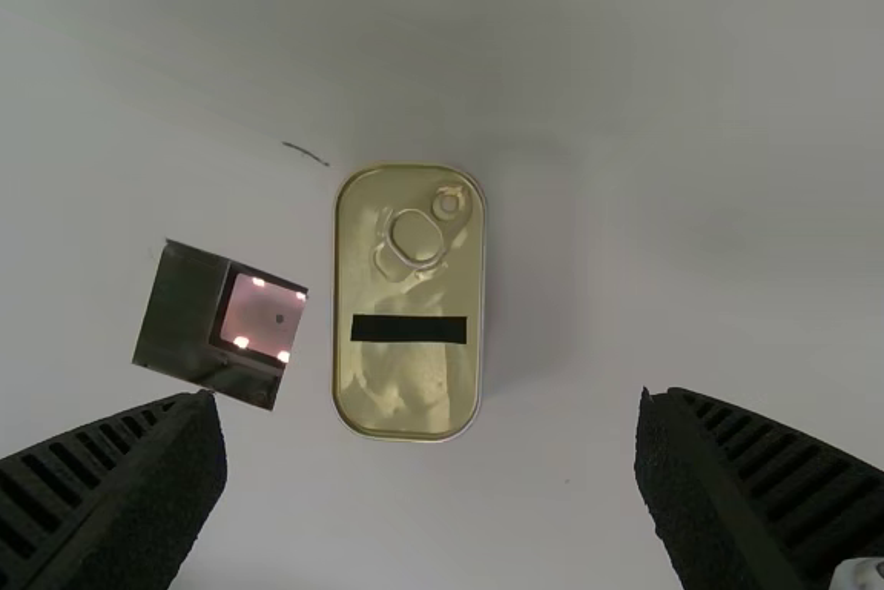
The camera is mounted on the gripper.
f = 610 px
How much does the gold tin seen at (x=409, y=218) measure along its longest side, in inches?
4.0
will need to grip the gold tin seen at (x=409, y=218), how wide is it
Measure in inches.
2.1
